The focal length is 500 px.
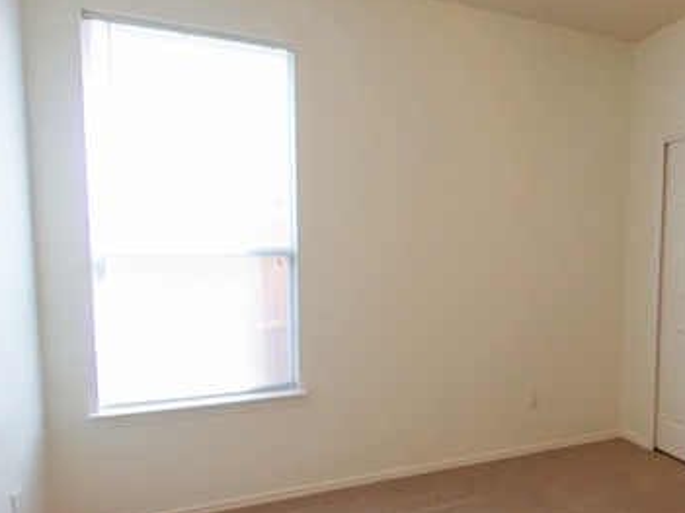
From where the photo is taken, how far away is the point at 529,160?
3148 mm

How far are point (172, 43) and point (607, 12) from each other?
251 centimetres

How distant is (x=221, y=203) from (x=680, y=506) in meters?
2.94

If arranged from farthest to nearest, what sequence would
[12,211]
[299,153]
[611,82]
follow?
[611,82]
[299,153]
[12,211]

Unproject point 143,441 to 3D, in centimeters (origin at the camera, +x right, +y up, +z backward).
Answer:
(-95, -93, -262)

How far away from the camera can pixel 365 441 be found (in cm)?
289

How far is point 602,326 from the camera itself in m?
3.30

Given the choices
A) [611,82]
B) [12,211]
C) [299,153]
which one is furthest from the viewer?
[611,82]

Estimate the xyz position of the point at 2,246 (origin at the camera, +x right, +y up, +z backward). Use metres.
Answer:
(-1.26, 0.02, -2.17)

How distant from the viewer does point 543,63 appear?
124 inches

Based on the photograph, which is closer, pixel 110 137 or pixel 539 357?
pixel 110 137

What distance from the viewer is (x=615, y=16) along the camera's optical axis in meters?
2.97

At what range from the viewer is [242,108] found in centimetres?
278

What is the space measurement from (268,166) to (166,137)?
49 centimetres

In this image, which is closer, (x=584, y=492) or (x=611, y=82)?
(x=584, y=492)

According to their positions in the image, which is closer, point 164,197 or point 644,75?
point 164,197

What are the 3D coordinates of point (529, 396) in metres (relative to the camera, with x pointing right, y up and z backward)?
(1.30, -0.96, -3.16)

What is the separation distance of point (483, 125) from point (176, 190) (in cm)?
180

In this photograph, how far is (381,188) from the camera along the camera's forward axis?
290 cm

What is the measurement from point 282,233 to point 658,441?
2.85 metres

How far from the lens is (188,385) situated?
8.94ft

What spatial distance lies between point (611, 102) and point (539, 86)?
617mm

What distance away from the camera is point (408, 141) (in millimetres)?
2938
